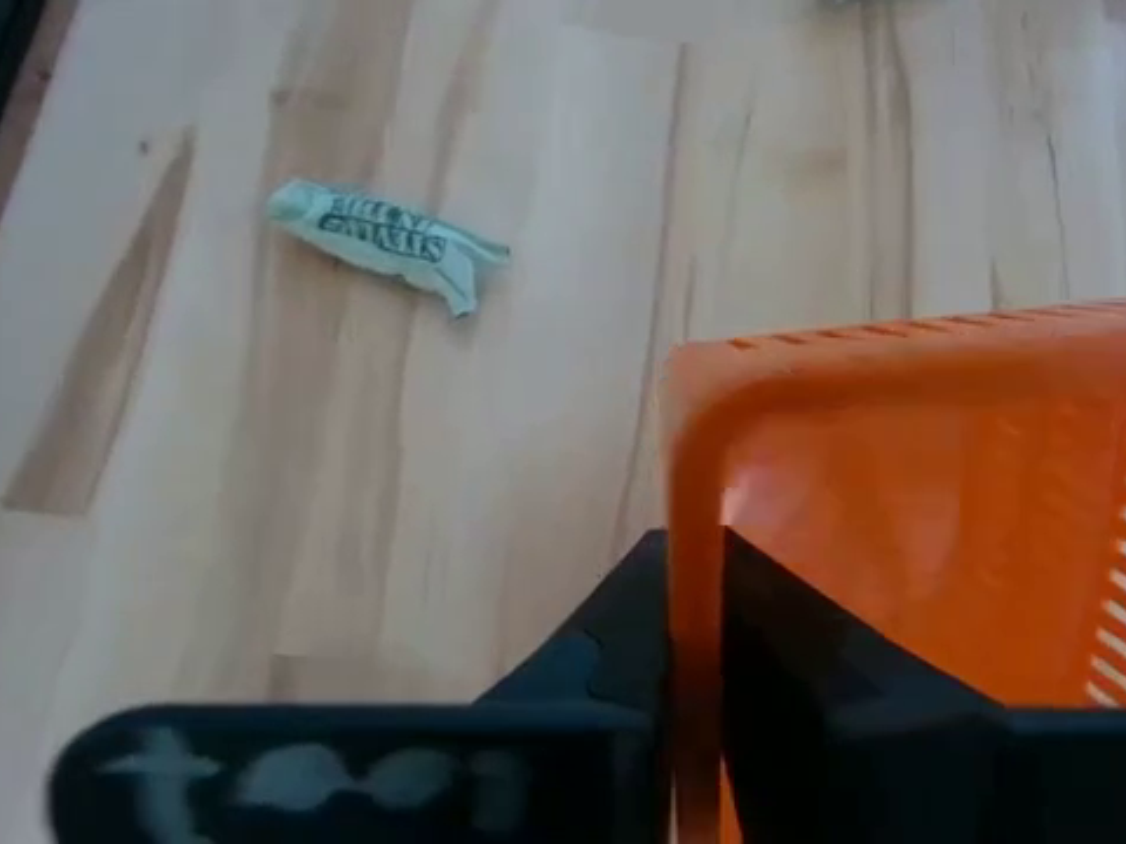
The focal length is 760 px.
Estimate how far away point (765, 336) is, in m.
0.20
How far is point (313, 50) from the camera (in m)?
0.21
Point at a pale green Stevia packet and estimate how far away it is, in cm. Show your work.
Location: (378, 235)
Edge pixels: (272, 196), (474, 279)
Apparent size = sqrt((474 - 272)**2 + (279 - 196)**2) = 218 px
Actual size ~ 5.4 cm
Distance from the camera = focal length * actual size / apparent size = 760 * 5.4 / 218 = 18.8 cm
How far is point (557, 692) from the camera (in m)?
0.06
